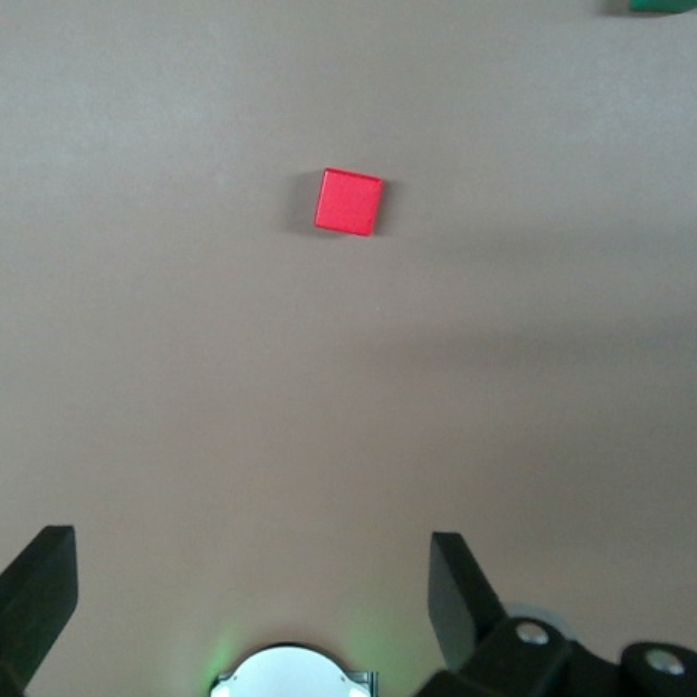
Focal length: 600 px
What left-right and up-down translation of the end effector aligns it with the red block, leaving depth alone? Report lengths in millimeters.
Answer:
Right 61mm, up 155mm.
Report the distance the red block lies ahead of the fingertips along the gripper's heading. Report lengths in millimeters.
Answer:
364mm.
